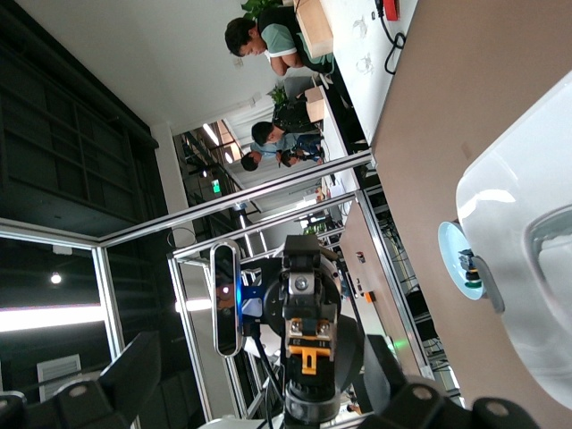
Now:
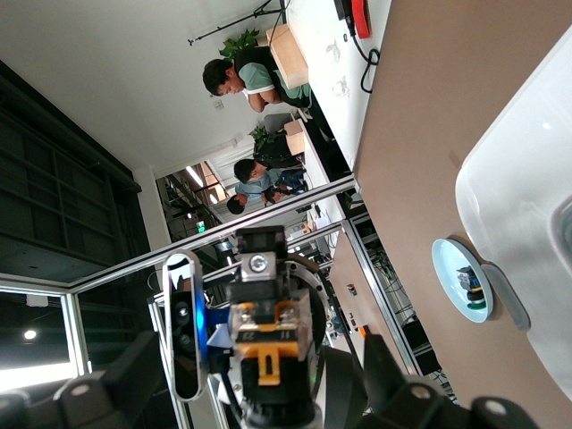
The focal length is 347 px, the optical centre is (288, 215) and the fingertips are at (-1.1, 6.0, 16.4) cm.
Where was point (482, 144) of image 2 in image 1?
[484, 157]
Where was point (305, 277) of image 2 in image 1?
[325, 267]
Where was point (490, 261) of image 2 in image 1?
[478, 255]
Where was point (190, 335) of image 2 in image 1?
[231, 309]
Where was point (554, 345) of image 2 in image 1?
[519, 328]
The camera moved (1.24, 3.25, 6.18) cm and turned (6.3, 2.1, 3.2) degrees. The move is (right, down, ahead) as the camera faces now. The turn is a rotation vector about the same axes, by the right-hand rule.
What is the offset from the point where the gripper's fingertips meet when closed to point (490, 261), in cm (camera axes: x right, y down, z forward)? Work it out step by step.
In image 1: (478, 255)
Lens distortion: small
With the camera's turn undone = (478, 255) rotated by (-6.3, -2.1, -3.2) degrees = (468, 283)
Shift in x = 468 - 490 = -22 px
Pixels from centre = 468 - 288 = 180 px
Depth = (focal length × move right - pixels from centre × move ahead) / shift = (347 × 1.24 - 180 × 6.18) / (-22) = (430.28 - 1112.4) / (-22) = -682.12 / (-22) = 31.0 cm
Right of the camera = (x - centre x) × depth / focal length = (490 - 288) × 31.0 / 347 = 18.0 cm
Down from the camera = (y - centre y) × depth / focal length = (261 - 215) × 31.0 / 347 = 4.1 cm
Offset = (right, down, depth) - fingertips = (18.0, 4.1, 31.0) - (-1.1, 6.0, 16.4) = (19.1, -1.9, 14.6) cm
Would the fingertips close on that exact spot? no
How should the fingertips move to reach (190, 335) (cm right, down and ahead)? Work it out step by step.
In image 1: (231, 309)
Lens distortion: small
With the camera's turn undone = (231, 309) rotated by (-6.3, -2.1, -3.2) degrees = (222, 356)
Shift in x = 222 - 190 = 32 px
Pixels from centre = 222 - 288 = -66 px
Depth = (focal length × move right - pixels from centre × move ahead) / shift = (347 × 1.24 - (-66) × 6.18) / 32 = (430.28 - (-407.88)) / 32 = 838.16 / 32 = 26.2 cm
Right of the camera = (x - centre x) × depth / focal length = (190 - 288) × 26.2 / 347 = -7.4 cm
Down from the camera = (y - centre y) × depth / focal length = (335 - 215) × 26.2 / 347 = 9.1 cm
Offset = (right, down, depth) - fingertips = (-7.4, 9.1, 26.2) - (-1.1, 6.0, 16.4) = (-6.3, 3.1, 9.8) cm
Would the fingertips close on that exact spot? no
